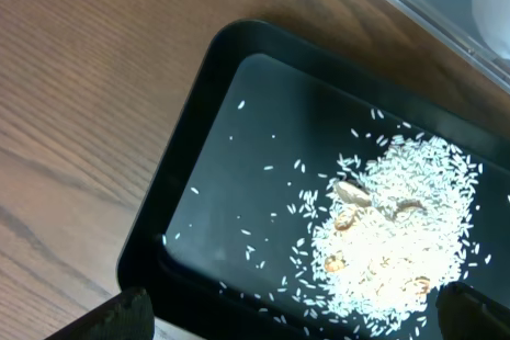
Exercise: find the lateral displacement from the fingertips to the black tray at (307, 95). Use cm.
Answer:
1.1 centimetres to the right
How far should the fingers shift up or down, in the wrist frame, to be in line with the black tray at (307, 95)? Use cm.
Answer:
1.6 centimetres up
What is the forward (approach-axis) distance from the jaw tips to the black tray at (307, 95)?
(1) 10.1 centimetres (2) 3.6 centimetres (3) 16.9 centimetres (4) 6.0 centimetres
Answer:
(3)
